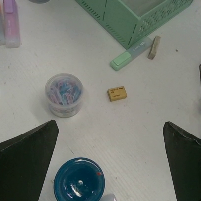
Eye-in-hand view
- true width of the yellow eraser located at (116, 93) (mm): 24
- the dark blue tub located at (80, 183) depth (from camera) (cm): 24
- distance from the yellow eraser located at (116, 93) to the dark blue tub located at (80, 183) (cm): 18
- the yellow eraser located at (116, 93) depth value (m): 0.37
